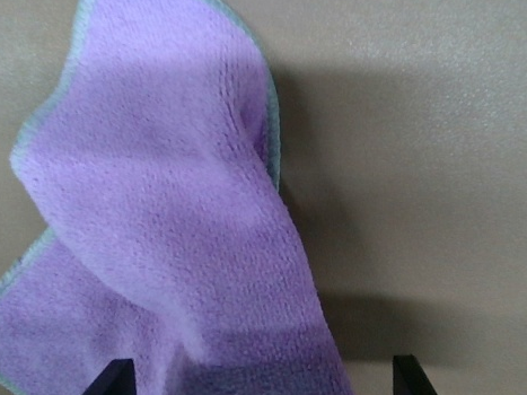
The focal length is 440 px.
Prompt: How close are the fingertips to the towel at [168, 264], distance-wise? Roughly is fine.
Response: The towel at [168, 264] is 0.05 metres away.

